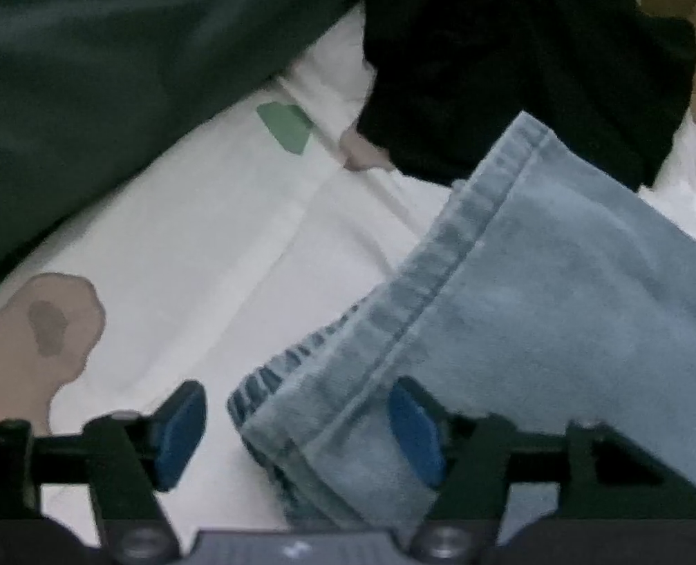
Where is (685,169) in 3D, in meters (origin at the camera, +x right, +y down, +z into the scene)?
(0.275, -0.087, 0.335)

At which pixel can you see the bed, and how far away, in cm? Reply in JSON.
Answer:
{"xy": [218, 268], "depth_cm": 26.1}

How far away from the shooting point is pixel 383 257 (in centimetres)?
26.9

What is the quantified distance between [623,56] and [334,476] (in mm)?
332

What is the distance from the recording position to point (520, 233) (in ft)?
0.633

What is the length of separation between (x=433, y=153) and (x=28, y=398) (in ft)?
0.886

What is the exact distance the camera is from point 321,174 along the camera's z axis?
11.84 inches

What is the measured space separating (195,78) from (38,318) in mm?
173

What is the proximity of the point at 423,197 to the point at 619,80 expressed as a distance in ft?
0.565

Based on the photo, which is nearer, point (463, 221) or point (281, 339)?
point (463, 221)

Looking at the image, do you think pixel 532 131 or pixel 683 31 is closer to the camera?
pixel 532 131

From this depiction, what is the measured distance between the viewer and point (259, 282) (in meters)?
0.256

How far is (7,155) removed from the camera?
0.702 ft

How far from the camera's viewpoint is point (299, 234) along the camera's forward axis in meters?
0.275

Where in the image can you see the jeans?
[542,309]

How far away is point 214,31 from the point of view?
274 millimetres

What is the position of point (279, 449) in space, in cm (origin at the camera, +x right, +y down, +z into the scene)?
(-2.1, 5.3, 15.2)

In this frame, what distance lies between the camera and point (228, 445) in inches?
8.18

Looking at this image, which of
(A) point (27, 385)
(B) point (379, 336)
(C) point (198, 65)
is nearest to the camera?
(B) point (379, 336)
